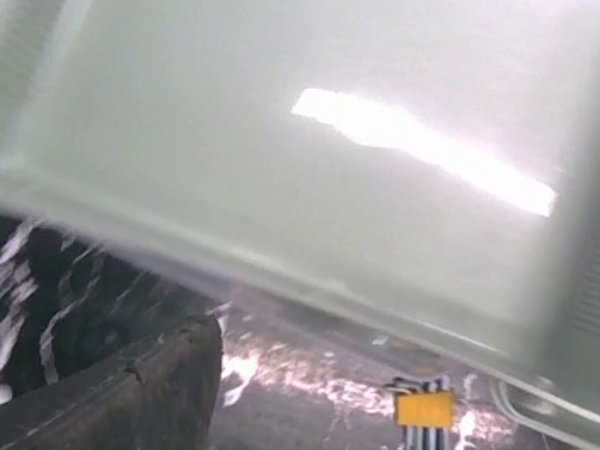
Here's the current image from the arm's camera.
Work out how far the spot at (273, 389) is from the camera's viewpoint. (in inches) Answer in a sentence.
Seen from the camera, the spot at (273, 389) lies at a depth of 16.3 in.
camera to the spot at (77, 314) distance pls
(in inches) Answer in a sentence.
Measured from the camera, the spot at (77, 314) is 15.6 in away.
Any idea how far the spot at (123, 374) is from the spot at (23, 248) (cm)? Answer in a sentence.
Going straight from the spot at (123, 374) to the spot at (23, 248) covers 29.6 cm.
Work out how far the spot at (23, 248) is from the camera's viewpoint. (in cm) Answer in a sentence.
Along the camera's viewing axis, the spot at (23, 248) is 39.1 cm out.
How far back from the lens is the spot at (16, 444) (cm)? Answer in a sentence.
The depth of the spot at (16, 444) is 9.1 cm.
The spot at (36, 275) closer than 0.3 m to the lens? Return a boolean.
false
